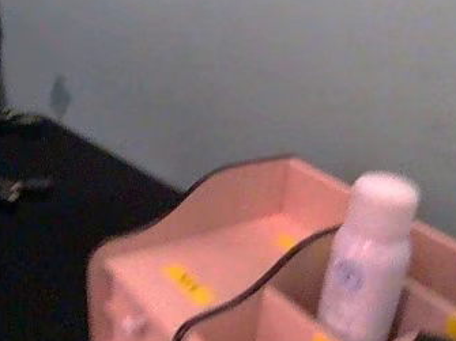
**Question:** distance camera the white cap
**Answer:** around 27.3 cm

**Question:** Determine whether the white cap is narrower than 2 cm. Answer yes or no.
**Answer:** no

